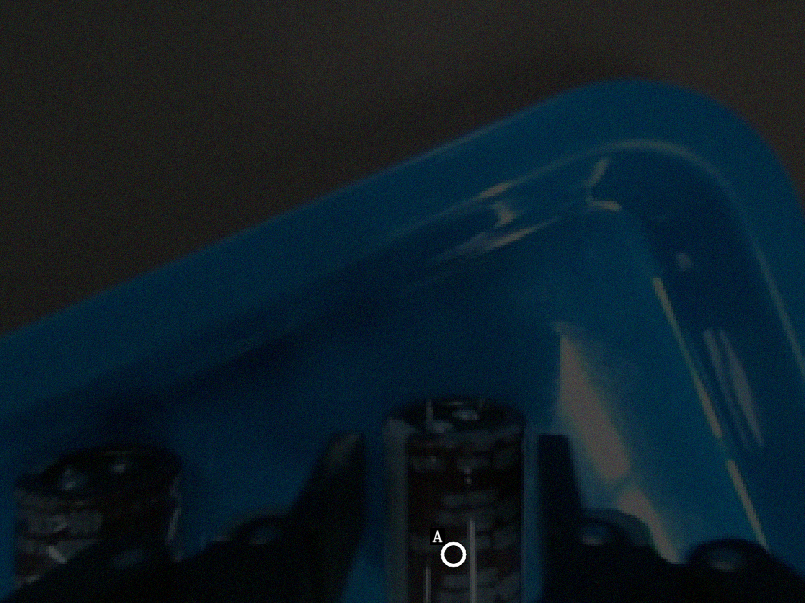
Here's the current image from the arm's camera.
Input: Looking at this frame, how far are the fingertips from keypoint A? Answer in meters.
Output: Distance is 0.029m.
